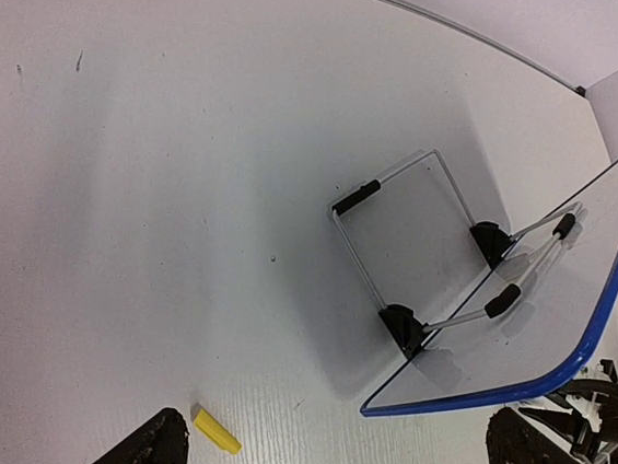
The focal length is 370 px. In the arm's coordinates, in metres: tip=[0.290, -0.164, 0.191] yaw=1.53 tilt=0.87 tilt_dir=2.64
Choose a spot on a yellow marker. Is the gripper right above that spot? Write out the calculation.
Yellow marker: at (214, 431)
Spot straight below the gripper: (223, 380)
Gap right in the image ≈ -0.007 m
Gap up in the image ≈ -0.039 m
Image right, in the arm's axes = (cos(yaw), sin(yaw)) = (cos(1.53), sin(1.53)) = (0.041, 0.999)
Image up, in the arm's axes = (-sin(yaw), cos(yaw)) = (-0.999, 0.041)
Move = gap right × image right + gap up × image up = -0.007 × (0.041, 0.999) + (-0.039) × (-0.999, 0.041) = (0.039, -0.009) m
Target = tip + move = (0.290, -0.164) + (0.039, -0.009) = (0.329, -0.173) m
Distance to move = √(0.039² + (-0.009)²) = 0.040 m
Lined up (within 0.02 m)? 0.040 ≥ 0.02, so no
